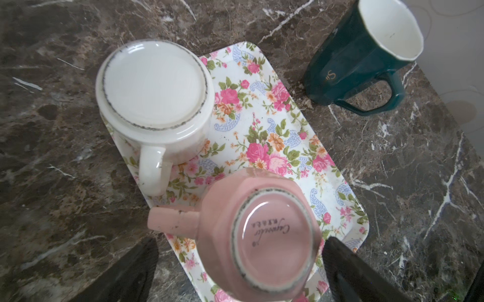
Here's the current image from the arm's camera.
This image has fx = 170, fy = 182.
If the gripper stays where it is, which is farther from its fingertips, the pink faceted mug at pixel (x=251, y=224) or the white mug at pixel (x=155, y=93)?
the white mug

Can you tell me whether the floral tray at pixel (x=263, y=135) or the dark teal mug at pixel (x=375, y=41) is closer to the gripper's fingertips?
the floral tray

